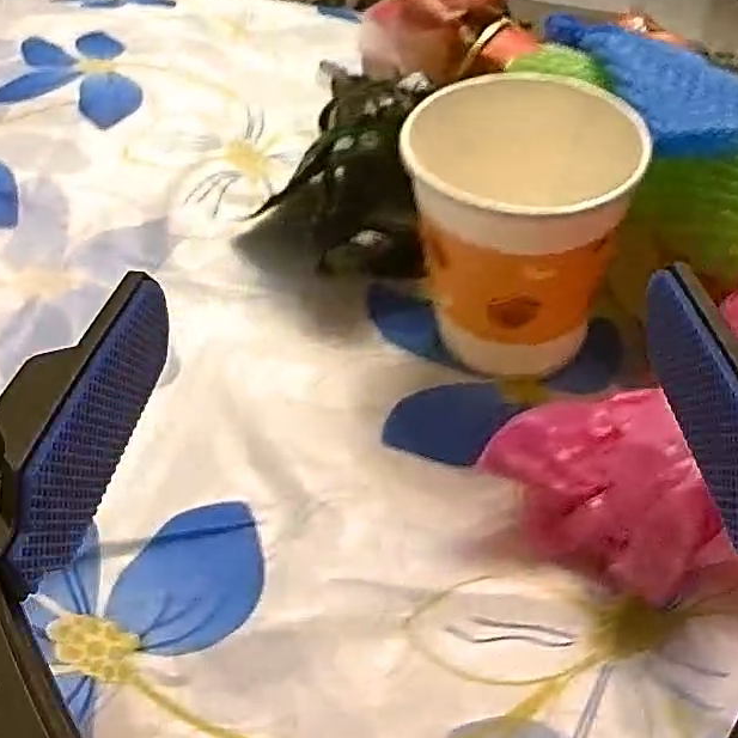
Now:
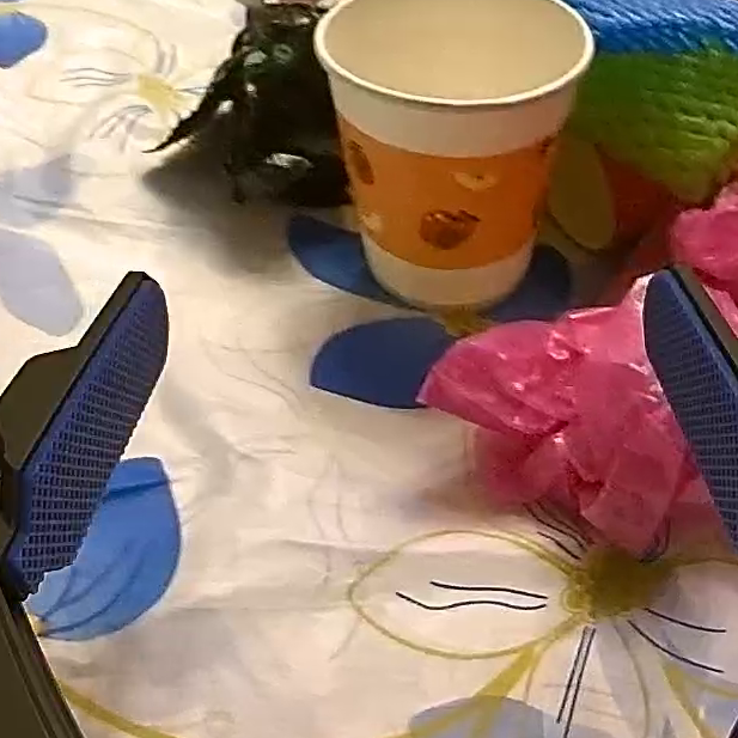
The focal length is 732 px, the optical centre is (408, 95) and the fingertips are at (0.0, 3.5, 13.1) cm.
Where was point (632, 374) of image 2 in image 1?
[660, 454]
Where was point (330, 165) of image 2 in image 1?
[408, 240]
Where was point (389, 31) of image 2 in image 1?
[467, 135]
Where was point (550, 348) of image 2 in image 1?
[595, 424]
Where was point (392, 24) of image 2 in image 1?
[471, 127]
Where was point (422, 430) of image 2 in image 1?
[479, 487]
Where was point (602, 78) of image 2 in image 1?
[659, 178]
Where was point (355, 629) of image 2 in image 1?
[408, 655]
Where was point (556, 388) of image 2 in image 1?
[596, 459]
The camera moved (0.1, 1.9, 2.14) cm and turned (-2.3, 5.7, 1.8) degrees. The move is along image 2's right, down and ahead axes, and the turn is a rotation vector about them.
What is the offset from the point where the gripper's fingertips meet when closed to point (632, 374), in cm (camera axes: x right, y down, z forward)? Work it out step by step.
In image 1: (660, 454)
Lens distortion: too large to triangulate
Depth by eye ≈ 13.3 cm
Right of the camera ≈ 4.5 cm
Down from the camera ≈ 5.6 cm
Offset = (right, down, depth) − fingertips = (4.5, 5.6, 13.3) − (0.0, 3.5, 13.1) = (4.5, 2.1, 0.2) cm
Would closing now pinch that exact spot? no
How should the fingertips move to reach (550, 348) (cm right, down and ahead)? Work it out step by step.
In image 1: (595, 424)
Lens distortion: too large to triangulate
Depth by eye ≈ 14.4 cm
Right of the camera ≈ 3.0 cm
Down from the camera ≈ 5.3 cm
Offset = (right, down, depth) − fingertips = (3.0, 5.3, 14.4) − (0.0, 3.5, 13.1) = (3.0, 1.8, 1.3) cm
Would closing now pinch that exact spot? no
